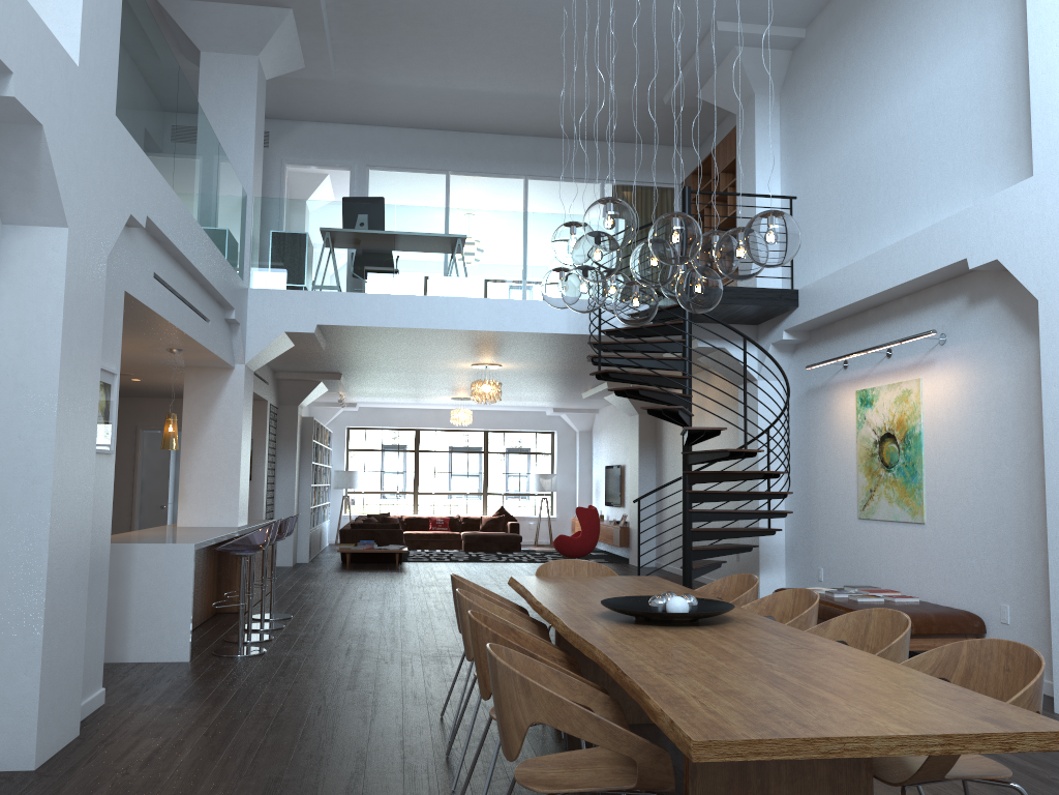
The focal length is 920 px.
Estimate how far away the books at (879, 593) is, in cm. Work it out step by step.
Opposite edges: (857, 590), (901, 593)
Actual size ≈ 36.4 cm
Size in pixels = √((901 − 857)² + (593 − 590)²) = 44 px
Depth = focal length × actual size / size in pixels = 920 × 36.4 / 44 = 761.1 cm
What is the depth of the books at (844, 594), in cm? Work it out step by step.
Opposite edges: (824, 594), (864, 594)
Actual size ≈ 32.3 cm
Size in pixels = 864 − 824 = 40 px
Depth = focal length × actual size / size in pixels = 920 × 32.3 / 40 = 742.9 cm
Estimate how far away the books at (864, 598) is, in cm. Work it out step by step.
Opposite edges: (847, 598), (884, 599)
Actual size ≈ 29.5 cm
Size in pixels = √((884 − 847)² + (599 − 598)²) = 37 px
Depth = focal length × actual size / size in pixels = 920 × 29.5 / 37 = 733.5 cm
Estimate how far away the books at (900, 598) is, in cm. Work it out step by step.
Opposite edges: (884, 599), (920, 599)
Actual size ≈ 28.1 cm
Size in pixels = 920 − 884 = 36 px
Depth = focal length × actual size / size in pixels = 920 × 28.1 / 36 = 718.1 cm
